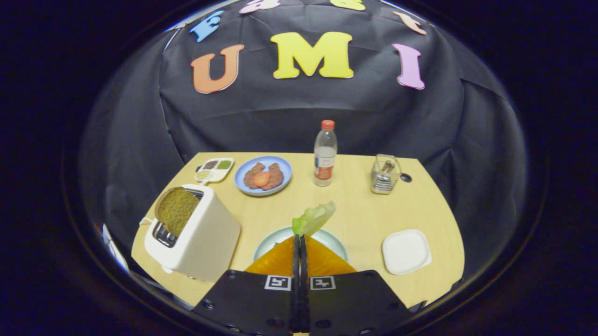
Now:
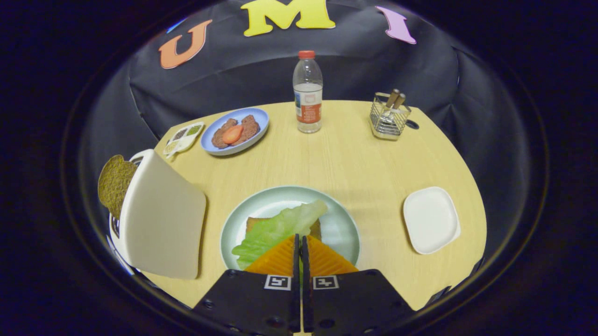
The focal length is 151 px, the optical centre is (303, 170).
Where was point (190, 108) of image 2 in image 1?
[219, 140]
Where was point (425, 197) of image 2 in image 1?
[403, 237]
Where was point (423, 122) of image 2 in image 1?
[418, 173]
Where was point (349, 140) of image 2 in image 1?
[352, 193]
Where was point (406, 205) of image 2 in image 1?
[386, 242]
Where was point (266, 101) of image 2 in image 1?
[289, 150]
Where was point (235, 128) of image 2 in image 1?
[263, 173]
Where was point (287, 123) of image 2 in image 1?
[305, 175]
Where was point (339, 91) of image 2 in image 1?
[351, 143]
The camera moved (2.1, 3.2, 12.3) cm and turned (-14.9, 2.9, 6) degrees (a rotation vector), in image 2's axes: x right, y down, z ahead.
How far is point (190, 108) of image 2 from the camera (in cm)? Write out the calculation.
Match in image 1: (219, 140)
Lens distortion: too large to triangulate
Depth by eye ≈ 51.0 cm
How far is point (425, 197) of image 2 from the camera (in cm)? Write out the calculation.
Match in image 1: (403, 237)
Lens distortion: too large to triangulate
Depth by eye ≈ 21.6 cm
